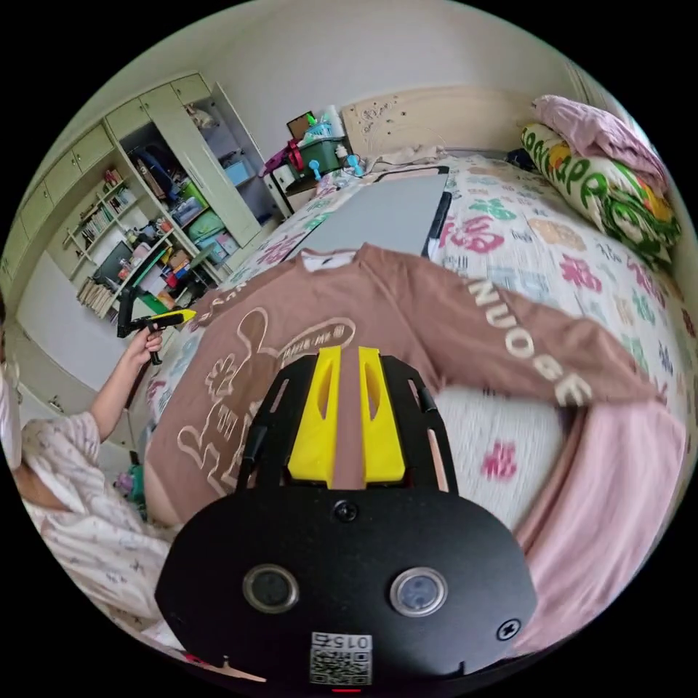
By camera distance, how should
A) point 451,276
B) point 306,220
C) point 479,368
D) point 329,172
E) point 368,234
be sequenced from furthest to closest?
point 329,172
point 306,220
point 368,234
point 451,276
point 479,368

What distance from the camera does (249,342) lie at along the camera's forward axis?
0.559 meters

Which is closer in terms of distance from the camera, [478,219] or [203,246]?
[478,219]

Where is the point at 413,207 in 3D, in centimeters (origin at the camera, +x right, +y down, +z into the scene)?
(28.3, -60.9, 70.8)

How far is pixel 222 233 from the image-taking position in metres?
2.485

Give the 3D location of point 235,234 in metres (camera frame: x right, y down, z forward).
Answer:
(-1.716, -1.819, 2.581)

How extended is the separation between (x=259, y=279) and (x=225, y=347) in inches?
13.12

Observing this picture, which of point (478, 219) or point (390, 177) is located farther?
point (390, 177)

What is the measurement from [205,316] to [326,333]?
750mm

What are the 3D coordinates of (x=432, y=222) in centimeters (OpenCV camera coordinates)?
(30.5, -45.4, 59.7)

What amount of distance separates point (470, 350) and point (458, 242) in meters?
0.395

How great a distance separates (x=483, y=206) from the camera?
0.590 meters

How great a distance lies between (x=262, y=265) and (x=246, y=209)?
2.756m

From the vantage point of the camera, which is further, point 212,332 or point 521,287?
point 212,332

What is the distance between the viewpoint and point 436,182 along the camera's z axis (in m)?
0.847

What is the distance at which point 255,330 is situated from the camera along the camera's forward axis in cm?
57.8

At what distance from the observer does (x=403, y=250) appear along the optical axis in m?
0.549

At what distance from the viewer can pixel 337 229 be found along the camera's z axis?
2.596 ft

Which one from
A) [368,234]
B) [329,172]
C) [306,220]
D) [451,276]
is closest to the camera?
[451,276]

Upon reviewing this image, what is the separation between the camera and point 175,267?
2.163m

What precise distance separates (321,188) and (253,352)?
1.860 metres

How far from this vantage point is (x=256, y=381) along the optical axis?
0.462 m

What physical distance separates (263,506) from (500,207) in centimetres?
104.8
